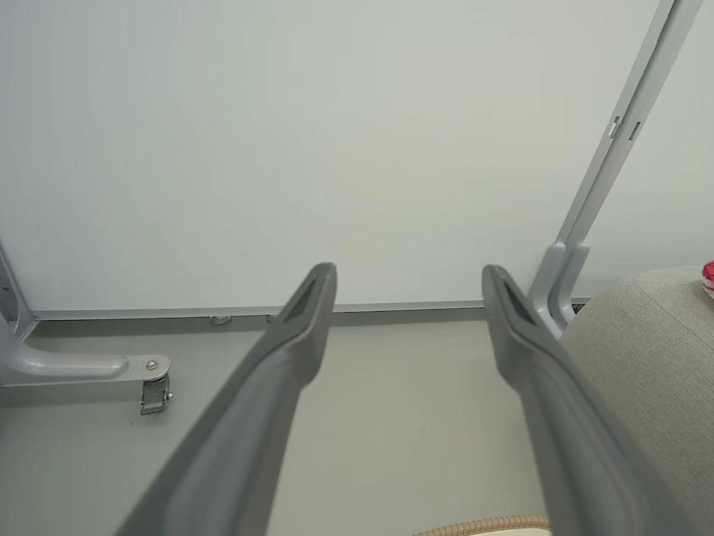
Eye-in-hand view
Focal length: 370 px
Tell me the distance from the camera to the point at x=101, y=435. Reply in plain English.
The camera is 50.7 centimetres from the point at x=101, y=435.
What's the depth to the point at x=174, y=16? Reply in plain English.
43.0 centimetres or so.
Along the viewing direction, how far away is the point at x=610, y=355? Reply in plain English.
Roughly 44.3 centimetres from the viewpoint.
